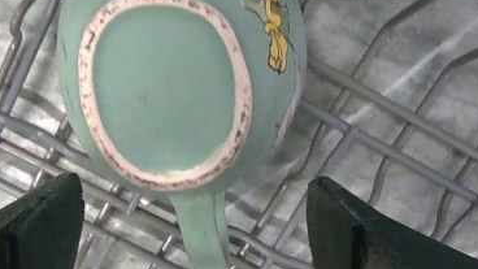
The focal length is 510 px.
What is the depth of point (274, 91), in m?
0.14
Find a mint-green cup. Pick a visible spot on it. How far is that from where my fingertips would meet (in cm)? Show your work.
Where the fingertips would meet: pixel (203, 181), depth ≈ 14.9 cm
Mint-green cup: pixel (178, 76), depth ≈ 12.3 cm
Ahead = object depth − fingertip depth = 12.3 − 14.9 = -2.6 cm
Right of the fingertips ≈ -0.5 cm
Down from the fingertips ≈ -2.8 cm
Distance = √(ahead² + right² + down²) = √((-2.6)² + (-0.5)² + (-2.8)²) = 3.9 cm
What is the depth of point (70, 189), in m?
0.13
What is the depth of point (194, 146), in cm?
12.7
